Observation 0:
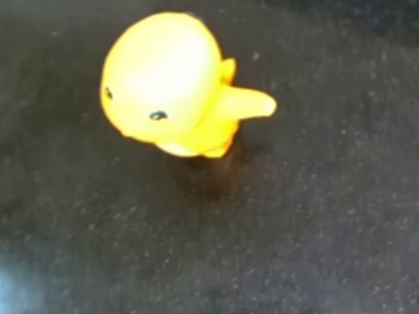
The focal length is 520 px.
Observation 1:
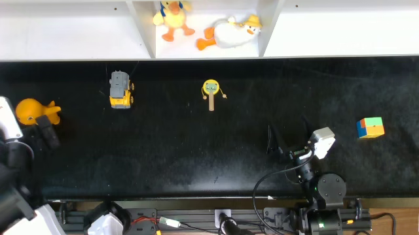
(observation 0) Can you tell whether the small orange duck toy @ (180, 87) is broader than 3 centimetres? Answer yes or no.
Yes.
